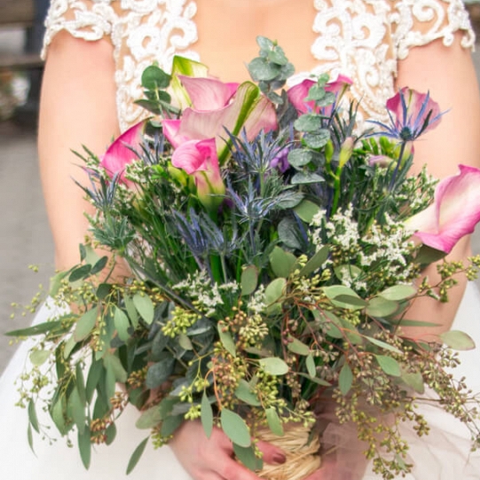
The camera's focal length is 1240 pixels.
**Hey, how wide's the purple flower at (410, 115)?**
About 5.7 cm across.

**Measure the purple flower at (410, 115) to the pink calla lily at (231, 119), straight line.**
Estimated: 17.4 cm.

